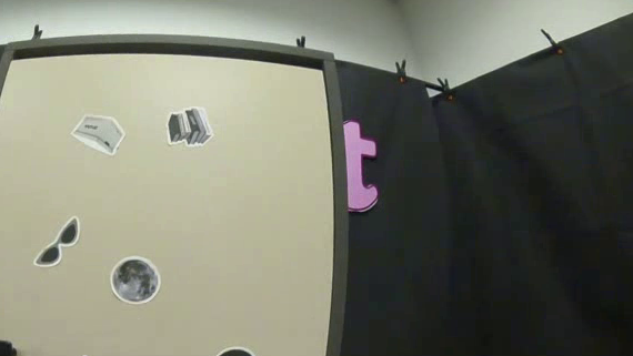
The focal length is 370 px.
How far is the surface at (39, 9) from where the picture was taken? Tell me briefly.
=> From the lens, the surface at (39, 9) is about 42.4 in away.
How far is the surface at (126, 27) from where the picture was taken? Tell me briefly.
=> From the lens, the surface at (126, 27) is about 49.7 in away.
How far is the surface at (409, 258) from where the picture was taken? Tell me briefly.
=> From the lens, the surface at (409, 258) is about 46.9 in away.
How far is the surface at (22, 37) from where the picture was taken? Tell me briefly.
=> From the lens, the surface at (22, 37) is about 39.9 in away.
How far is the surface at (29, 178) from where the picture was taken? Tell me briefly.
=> From the lens, the surface at (29, 178) is about 10.4 in away.
